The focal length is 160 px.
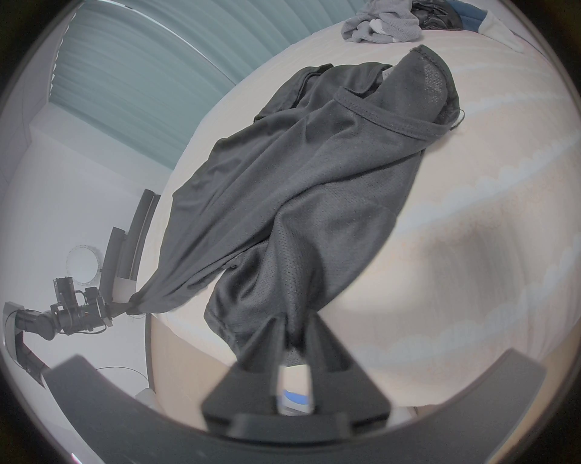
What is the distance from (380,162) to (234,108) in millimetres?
573

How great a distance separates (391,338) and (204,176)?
1.210 feet

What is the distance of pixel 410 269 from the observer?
3.05 inches

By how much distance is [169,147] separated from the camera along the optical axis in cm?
161.6

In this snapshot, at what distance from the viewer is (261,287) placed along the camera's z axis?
4.31 inches

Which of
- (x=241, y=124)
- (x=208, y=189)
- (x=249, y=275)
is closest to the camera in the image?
(x=249, y=275)

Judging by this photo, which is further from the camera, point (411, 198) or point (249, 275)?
point (249, 275)

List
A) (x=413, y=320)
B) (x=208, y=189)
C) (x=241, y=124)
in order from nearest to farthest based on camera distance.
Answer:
(x=413, y=320)
(x=208, y=189)
(x=241, y=124)

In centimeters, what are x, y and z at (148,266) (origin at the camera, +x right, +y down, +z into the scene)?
(-53.0, 12.7, 45.3)

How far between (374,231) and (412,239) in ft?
0.084

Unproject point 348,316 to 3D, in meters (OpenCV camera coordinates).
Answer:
(0.037, 0.054, 0.090)

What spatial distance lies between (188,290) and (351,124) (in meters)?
0.266

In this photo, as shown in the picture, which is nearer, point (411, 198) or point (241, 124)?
point (411, 198)

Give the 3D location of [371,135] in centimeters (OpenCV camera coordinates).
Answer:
(6.3, -7.4, 10.0)

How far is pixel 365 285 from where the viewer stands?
0.296 ft

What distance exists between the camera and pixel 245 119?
12.24 inches

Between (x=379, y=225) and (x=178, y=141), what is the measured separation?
2.376 metres

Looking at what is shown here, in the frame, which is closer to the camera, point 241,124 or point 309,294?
point 309,294

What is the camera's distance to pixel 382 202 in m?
0.088

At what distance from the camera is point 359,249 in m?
0.091

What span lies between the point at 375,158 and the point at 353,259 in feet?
0.231

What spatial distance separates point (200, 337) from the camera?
16.3 cm

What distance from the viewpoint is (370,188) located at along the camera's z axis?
0.093 m
